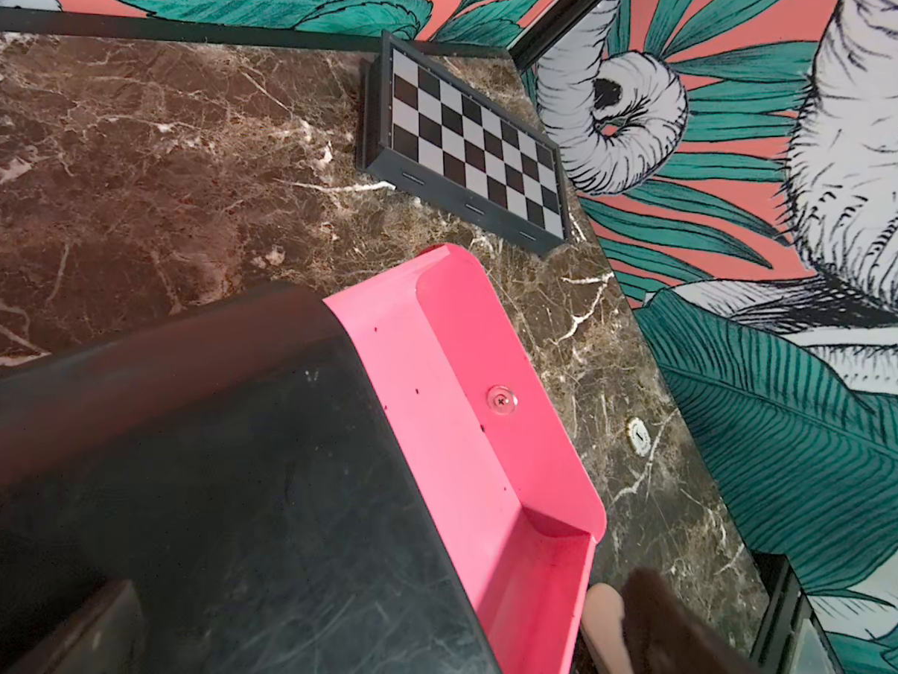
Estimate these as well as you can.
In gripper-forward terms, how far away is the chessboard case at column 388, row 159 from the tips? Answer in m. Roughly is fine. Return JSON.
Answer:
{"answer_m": 0.38}
